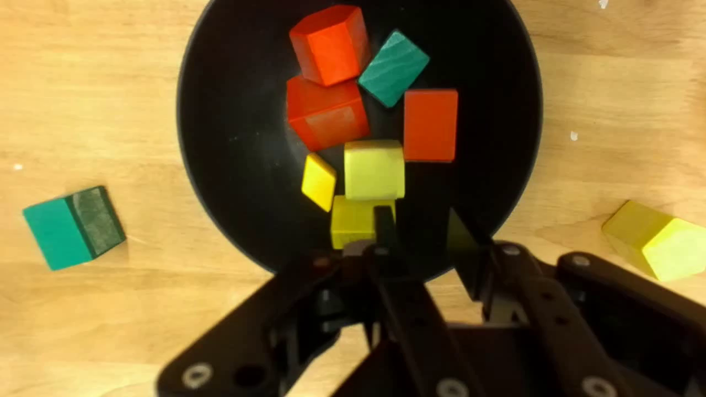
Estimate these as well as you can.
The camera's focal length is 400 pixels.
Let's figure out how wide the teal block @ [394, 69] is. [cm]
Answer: approximately 3.3 centimeters
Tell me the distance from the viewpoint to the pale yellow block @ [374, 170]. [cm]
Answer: approximately 20.9 centimeters
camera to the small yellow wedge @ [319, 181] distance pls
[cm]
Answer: approximately 23.4 centimeters
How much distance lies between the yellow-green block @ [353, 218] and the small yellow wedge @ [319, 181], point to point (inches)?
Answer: approximately 1.4 inches
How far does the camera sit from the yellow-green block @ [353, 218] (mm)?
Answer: approximately 211 millimeters
